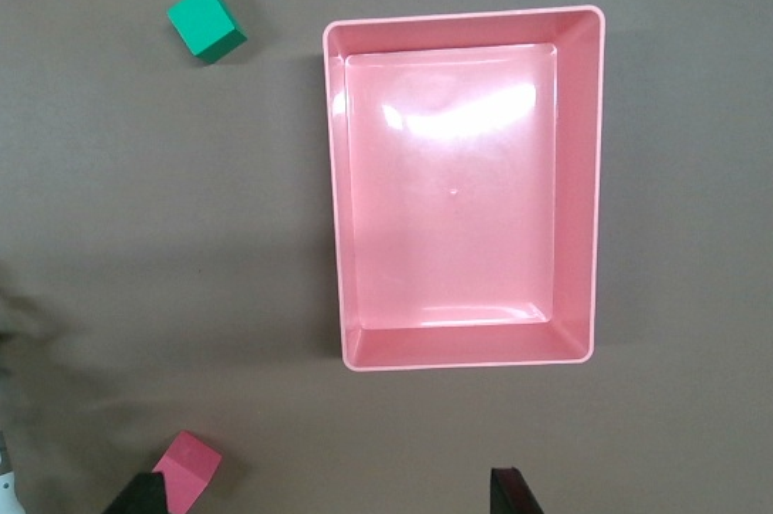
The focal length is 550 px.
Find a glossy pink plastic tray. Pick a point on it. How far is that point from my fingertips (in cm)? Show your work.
Where the fingertips would meet: at (329, 477), depth ≈ 16.4 cm
Glossy pink plastic tray: at (465, 118), depth ≈ 57.7 cm
Ahead = object depth - fingertip depth = 57.7 - 16.4 = 41.3 cm
Right of the fingertips ≈ 11.6 cm
Down from the fingertips ≈ -22.7 cm
Total distance = √(ahead² + right² + down²) = √(41.3² + 11.6² + (-22.7)²) = 48.5 cm
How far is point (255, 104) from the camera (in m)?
0.584
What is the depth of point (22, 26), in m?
0.575
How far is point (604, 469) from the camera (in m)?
0.661
